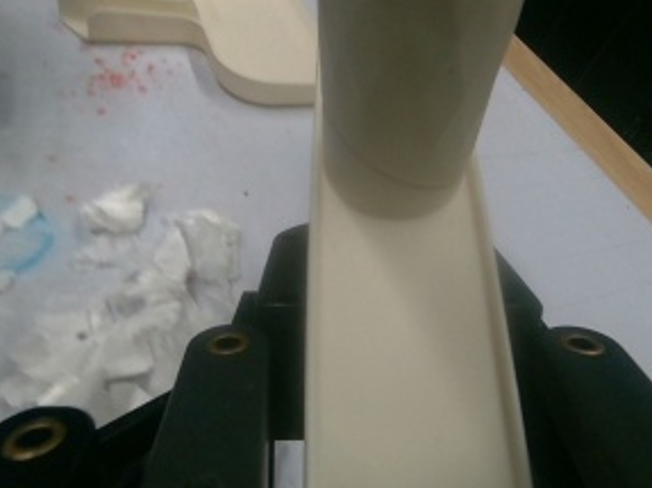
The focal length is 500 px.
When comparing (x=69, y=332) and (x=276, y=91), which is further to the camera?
(x=276, y=91)

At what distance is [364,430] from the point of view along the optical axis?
6.7cm

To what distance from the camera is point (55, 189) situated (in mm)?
238

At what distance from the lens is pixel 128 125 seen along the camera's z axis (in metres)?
0.277

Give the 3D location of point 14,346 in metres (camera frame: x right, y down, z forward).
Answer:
(-0.116, 0.038, 0.185)

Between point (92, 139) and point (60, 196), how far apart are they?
0.143 feet

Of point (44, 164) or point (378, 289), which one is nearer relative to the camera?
point (378, 289)

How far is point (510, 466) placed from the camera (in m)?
0.064

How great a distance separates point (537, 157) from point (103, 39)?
307 millimetres

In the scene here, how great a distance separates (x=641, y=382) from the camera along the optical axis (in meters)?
0.063

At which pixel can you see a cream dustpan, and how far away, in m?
(232, 26), 0.372 m

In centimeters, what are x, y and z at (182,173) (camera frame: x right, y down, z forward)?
(-7.6, -3.7, 26.4)

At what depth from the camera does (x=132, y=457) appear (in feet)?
0.220

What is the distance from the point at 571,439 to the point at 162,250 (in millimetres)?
200

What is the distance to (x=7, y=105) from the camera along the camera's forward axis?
0.874ft

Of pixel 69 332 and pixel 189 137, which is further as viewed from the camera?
pixel 189 137

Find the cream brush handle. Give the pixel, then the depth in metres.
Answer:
(414, 355), 0.073 metres

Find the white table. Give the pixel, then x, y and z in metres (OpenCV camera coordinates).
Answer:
(584, 241), at (0.164, -0.001, 0.308)

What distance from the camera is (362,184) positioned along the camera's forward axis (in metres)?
0.088

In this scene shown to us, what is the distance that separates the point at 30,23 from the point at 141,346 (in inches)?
9.75
